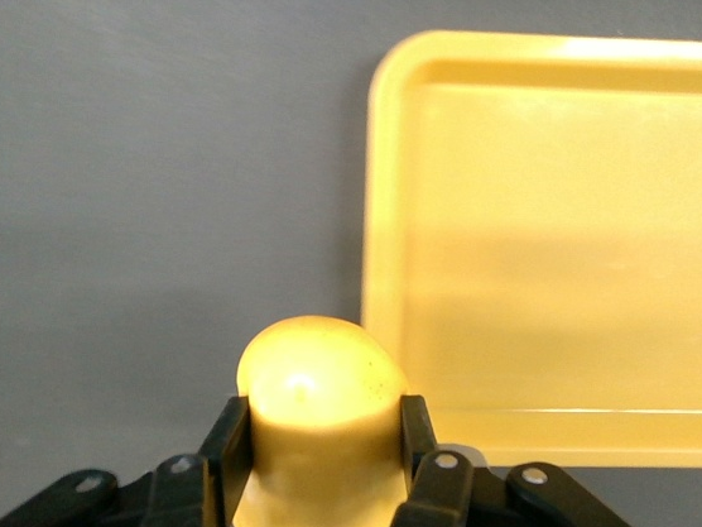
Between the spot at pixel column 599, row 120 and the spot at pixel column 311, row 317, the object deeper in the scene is the spot at pixel column 599, row 120.
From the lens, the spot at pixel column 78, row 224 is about 30.8 cm away.
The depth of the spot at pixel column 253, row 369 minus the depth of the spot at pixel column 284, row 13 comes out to -12.3 cm.
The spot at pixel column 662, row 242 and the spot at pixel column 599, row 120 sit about 9.0 cm from each other.
